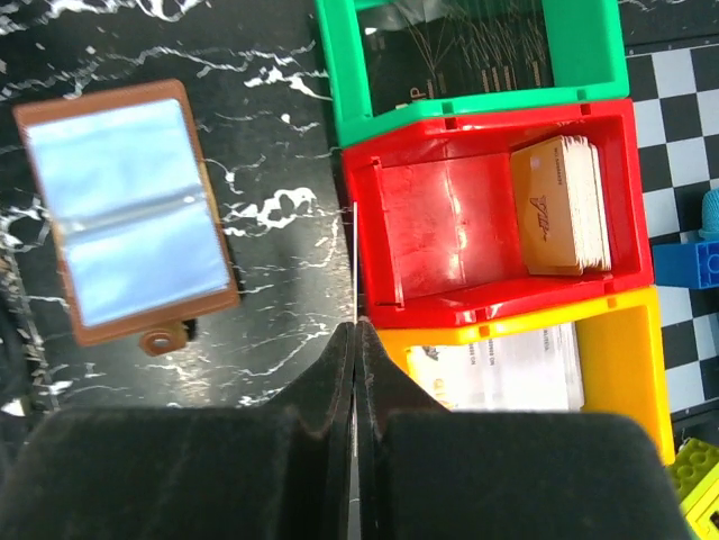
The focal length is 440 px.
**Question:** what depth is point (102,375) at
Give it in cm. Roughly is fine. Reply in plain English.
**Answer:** Point (102,375) lies at roughly 30cm from the camera.

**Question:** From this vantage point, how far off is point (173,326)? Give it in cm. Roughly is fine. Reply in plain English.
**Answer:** Point (173,326) has a depth from the camera of 29cm.

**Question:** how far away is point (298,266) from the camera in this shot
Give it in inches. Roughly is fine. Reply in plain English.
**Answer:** Point (298,266) has a depth from the camera of 13in.

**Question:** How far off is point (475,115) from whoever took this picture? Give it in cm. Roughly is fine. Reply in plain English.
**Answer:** Point (475,115) has a depth from the camera of 26cm.

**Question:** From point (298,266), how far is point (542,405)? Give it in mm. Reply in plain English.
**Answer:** Measured in 3D, the distance from point (298,266) to point (542,405) is 213mm.

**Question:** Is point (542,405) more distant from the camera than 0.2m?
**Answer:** yes

